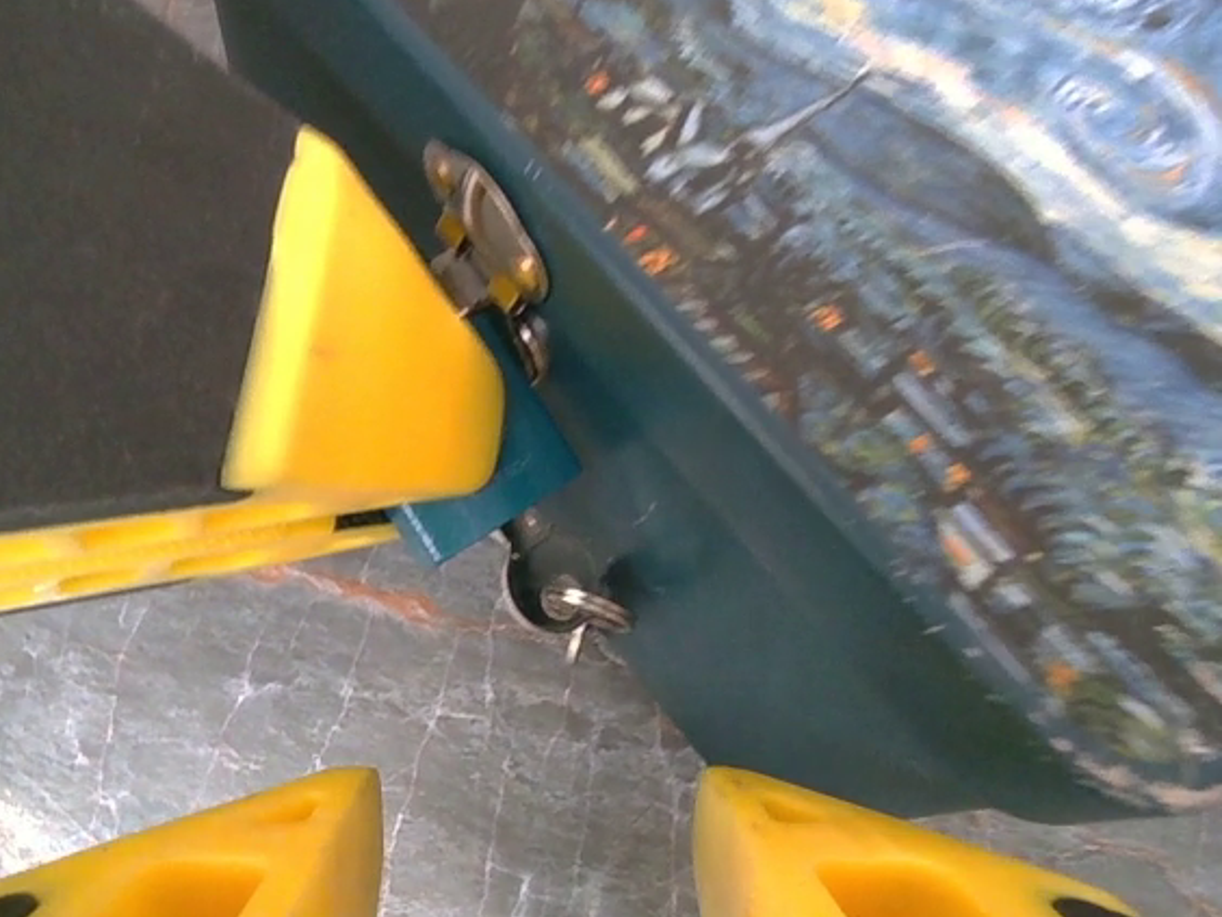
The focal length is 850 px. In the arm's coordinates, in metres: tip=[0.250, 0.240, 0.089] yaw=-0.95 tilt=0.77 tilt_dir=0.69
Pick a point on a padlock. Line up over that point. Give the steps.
Padlock: pixel (488, 495)
Going straight down, the gripper lands at: (564, 790)
Offset right in the image ~ -0.007 m
Offset up in the image ~ 0.035 m
Image right, in the arm's axes = (cos(yaw), sin(yaw)) = (cos(-0.95), sin(-0.95)) = (0.582, -0.813)
Image up, in the arm's axes = (-sin(yaw), cos(yaw)) = (0.813, 0.582)
Move = offset right * image right + offset up * image up = -0.007 * (0.582, -0.813) + 0.035 * (0.813, 0.582) = (0.024, 0.026) m
Goal = tip + move = (0.250, 0.240) + (0.024, 0.026) = (0.274, 0.266) m
Distance to move = sqrt(0.024**2 + 0.026**2) = 0.035 m
Lined up before the move (within 0.02 m)? 0.035 >= 0.02, so no
